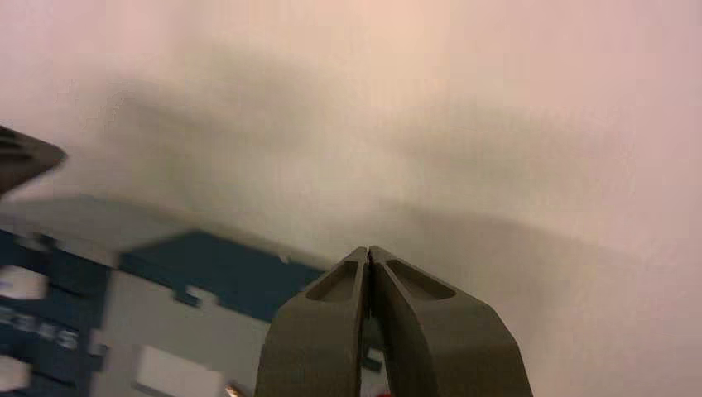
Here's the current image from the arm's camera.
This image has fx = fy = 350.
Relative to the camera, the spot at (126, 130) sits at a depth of 263 millimeters.
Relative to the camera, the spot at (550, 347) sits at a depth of 228 millimeters.
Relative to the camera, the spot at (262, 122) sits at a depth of 245 millimeters.
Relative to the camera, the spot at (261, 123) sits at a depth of 245 millimeters.
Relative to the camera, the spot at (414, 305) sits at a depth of 84 millimeters.
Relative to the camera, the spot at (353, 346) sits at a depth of 71 millimeters.
